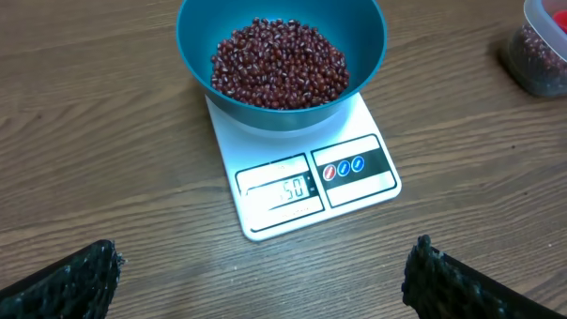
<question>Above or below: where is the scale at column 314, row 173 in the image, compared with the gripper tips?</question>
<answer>above</answer>
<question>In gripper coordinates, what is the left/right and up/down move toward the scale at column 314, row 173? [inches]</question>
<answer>right by 1.7in; down by 2.7in</answer>
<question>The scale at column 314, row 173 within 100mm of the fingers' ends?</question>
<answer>nope</answer>
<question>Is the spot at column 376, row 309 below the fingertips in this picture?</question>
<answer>yep</answer>
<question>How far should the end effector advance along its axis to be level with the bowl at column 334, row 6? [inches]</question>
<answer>9.9in</answer>
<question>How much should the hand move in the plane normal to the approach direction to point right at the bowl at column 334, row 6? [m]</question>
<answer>right by 0.064m; up by 0.069m</answer>
